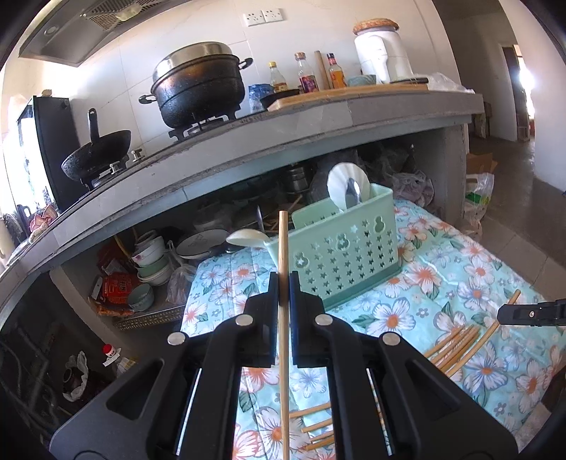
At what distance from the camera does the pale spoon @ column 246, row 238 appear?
Its depth is about 25.9 centimeters.
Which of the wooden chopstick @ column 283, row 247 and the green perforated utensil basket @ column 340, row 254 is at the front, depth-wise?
The wooden chopstick is closest.
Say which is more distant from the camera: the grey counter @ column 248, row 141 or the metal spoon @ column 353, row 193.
That would be the grey counter.
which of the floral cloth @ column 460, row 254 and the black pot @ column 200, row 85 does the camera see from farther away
It's the black pot.
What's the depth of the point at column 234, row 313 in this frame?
It's about 33.7 centimeters away.
